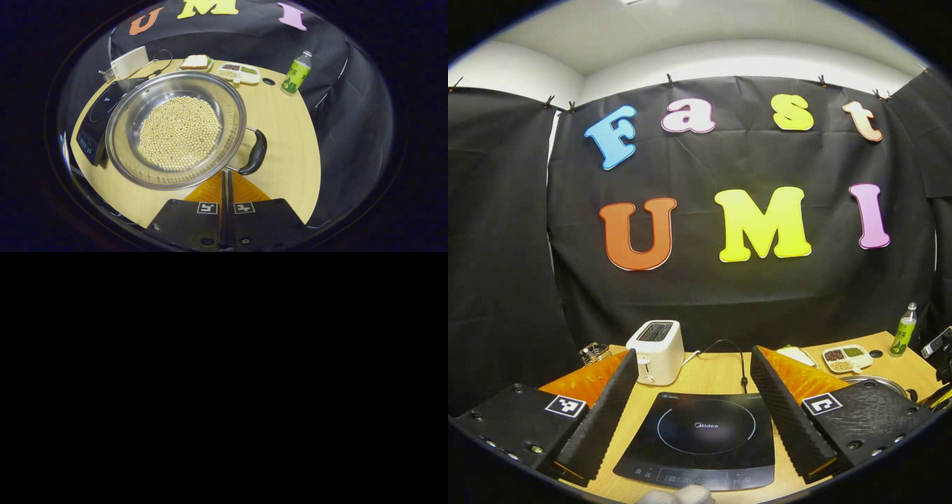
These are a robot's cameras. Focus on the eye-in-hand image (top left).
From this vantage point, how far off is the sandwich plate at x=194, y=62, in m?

0.372 m.

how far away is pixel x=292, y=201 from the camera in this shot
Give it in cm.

Somewhere near 16.0 cm.

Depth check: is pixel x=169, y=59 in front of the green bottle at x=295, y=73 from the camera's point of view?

Nope

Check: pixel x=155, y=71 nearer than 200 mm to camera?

Nope

